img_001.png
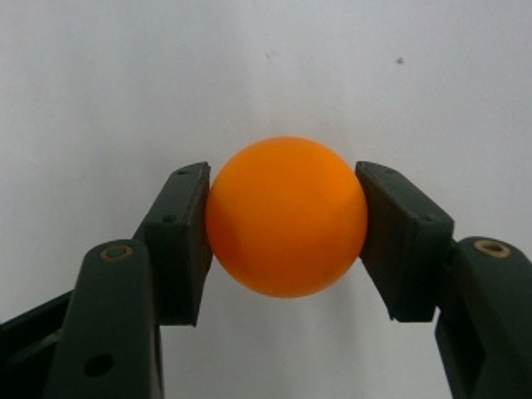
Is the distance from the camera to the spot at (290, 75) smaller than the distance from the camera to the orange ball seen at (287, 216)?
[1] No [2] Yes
1
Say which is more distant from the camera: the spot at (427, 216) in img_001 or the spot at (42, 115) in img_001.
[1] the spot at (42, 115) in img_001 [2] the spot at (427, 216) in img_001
1
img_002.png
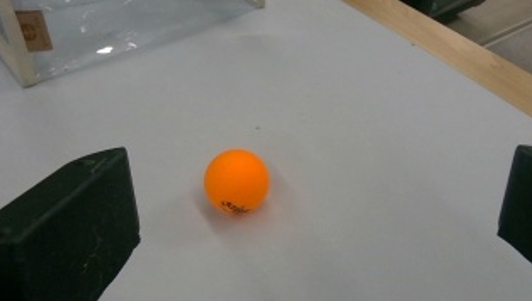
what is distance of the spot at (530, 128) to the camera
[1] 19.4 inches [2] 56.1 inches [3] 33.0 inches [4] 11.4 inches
4
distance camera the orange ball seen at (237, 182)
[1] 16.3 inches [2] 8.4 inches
2
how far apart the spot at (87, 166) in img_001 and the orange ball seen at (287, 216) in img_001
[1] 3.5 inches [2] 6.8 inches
1
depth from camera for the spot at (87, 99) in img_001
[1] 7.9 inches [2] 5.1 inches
2
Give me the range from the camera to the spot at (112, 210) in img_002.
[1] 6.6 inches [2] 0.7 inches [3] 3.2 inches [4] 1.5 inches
3
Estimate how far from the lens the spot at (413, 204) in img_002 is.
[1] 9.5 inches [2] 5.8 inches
1
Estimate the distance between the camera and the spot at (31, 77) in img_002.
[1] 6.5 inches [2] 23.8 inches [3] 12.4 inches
3
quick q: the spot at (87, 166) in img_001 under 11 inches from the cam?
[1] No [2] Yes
2
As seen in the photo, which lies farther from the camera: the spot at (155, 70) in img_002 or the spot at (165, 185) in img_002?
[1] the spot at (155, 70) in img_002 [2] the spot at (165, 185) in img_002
1
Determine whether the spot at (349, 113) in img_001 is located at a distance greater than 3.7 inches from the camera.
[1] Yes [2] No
1
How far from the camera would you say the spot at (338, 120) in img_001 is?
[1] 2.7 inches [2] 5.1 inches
2
